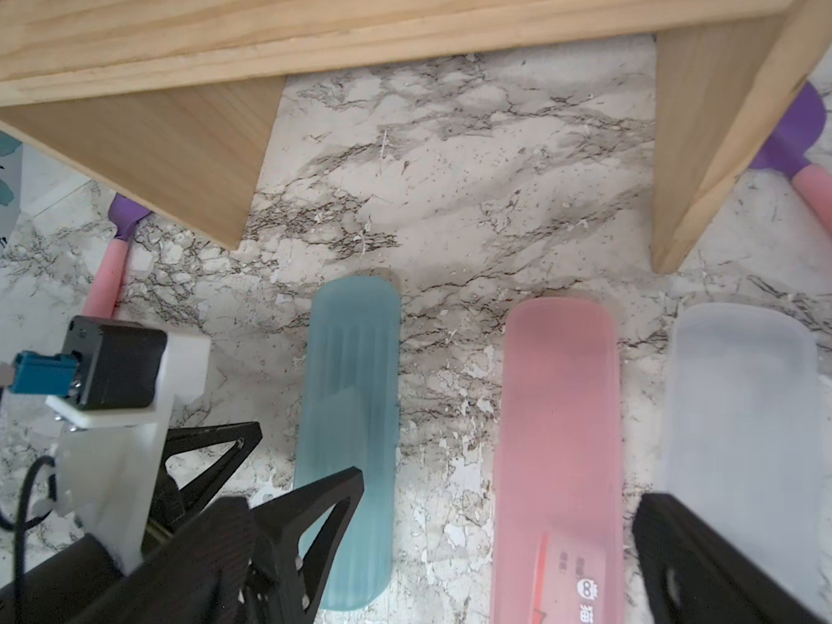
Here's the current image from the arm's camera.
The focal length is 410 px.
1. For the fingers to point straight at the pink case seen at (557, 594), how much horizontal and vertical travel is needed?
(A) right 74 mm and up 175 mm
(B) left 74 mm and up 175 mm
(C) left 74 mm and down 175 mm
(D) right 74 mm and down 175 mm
(D)
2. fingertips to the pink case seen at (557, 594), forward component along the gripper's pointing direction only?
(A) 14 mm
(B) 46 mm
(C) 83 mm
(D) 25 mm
(C)
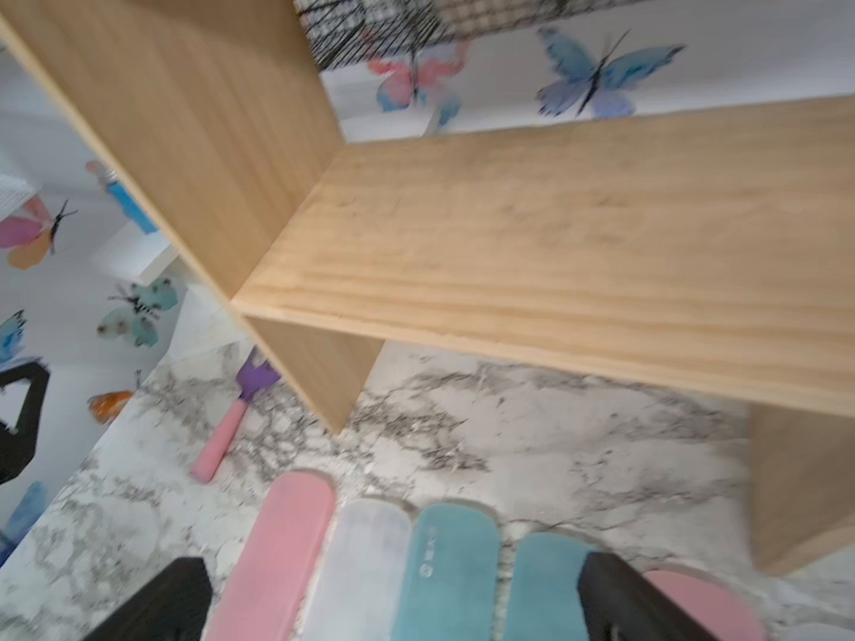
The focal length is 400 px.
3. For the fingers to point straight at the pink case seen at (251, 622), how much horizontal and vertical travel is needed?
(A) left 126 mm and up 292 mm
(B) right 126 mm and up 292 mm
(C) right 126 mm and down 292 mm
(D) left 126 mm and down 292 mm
(D)
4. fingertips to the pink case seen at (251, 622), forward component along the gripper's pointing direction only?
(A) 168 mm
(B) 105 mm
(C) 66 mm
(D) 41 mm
(A)
